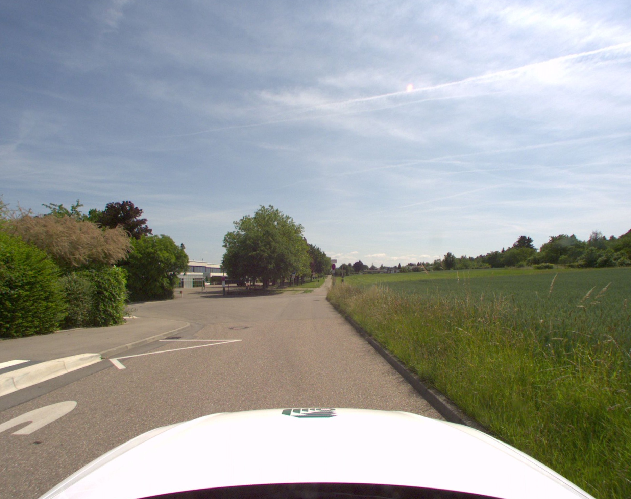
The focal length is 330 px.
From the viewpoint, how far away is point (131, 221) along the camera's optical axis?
4699cm

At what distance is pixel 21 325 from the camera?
8357 mm

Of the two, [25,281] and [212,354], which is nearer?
[212,354]

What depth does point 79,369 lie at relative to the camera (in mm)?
5695

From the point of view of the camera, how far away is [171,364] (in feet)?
20.0

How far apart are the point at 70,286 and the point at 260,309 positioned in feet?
42.1

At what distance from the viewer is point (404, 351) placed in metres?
5.75

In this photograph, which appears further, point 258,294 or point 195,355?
point 258,294

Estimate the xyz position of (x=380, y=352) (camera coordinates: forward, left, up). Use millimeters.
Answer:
(7056, -1419, -2230)

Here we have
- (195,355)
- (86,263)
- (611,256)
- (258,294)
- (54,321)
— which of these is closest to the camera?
(195,355)

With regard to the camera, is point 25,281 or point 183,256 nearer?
point 25,281

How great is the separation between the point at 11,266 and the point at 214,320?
29.2 feet

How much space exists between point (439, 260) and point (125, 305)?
502 inches

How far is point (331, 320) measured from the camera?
13.7 m

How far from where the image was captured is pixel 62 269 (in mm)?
11953

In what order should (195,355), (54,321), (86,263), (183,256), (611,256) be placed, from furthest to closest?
(611,256), (183,256), (86,263), (54,321), (195,355)

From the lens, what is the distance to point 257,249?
50102mm

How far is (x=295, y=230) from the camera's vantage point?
215ft

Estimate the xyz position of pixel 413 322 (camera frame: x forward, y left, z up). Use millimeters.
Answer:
(6202, -1854, -1386)

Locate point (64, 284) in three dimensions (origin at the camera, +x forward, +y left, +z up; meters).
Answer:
(10.59, 8.39, -1.14)

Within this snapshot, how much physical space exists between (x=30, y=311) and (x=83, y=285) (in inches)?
90.3

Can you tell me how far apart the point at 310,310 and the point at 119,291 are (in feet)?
34.3

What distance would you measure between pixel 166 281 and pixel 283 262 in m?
17.2
